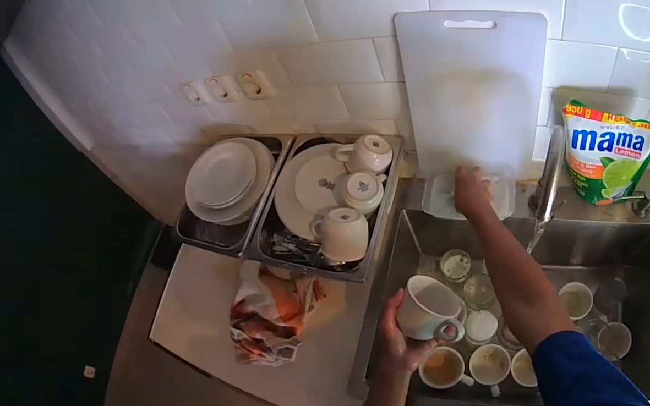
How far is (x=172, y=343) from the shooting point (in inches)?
26.31

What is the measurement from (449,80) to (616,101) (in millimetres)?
317

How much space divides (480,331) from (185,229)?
0.714 metres

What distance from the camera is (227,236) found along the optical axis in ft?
2.763

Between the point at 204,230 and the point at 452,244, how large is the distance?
63.7 cm

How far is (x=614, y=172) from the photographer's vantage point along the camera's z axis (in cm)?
41.7

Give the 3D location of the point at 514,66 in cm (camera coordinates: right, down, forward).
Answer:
(28.1, -20.9, 42.5)

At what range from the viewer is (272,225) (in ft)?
2.317

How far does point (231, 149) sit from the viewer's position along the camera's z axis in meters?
0.795

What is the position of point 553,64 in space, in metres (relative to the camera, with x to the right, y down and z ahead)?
(0.335, -0.211, 0.393)

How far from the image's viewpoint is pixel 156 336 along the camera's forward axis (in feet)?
2.318

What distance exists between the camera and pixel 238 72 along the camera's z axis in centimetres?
68.3

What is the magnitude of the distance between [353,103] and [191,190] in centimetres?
43.4

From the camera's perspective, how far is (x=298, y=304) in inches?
23.71

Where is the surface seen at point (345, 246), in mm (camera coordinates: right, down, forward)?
(34, 74, 578)

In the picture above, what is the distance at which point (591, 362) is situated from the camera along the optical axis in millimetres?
194

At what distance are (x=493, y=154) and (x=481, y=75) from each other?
17.2 centimetres
